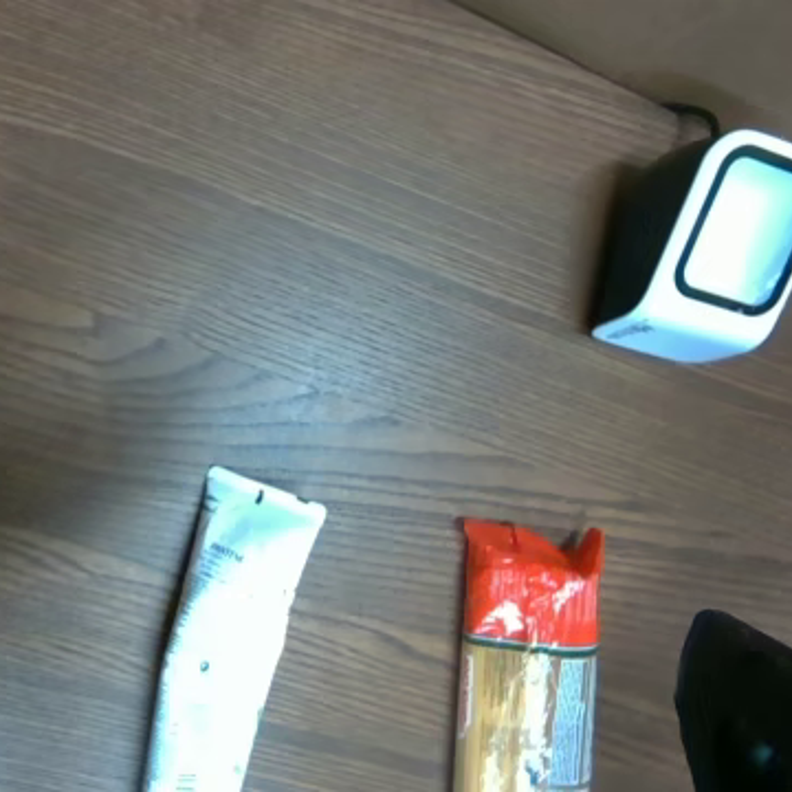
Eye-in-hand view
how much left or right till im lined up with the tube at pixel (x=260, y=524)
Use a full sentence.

The left/right gap between the gripper fingers and the tube at pixel (x=260, y=524) measures 0.018 metres left.

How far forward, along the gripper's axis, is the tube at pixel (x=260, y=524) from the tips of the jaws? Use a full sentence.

Looking down the gripper's axis, the fingertips are behind the tube at pixel (x=260, y=524) by 0.252 metres.

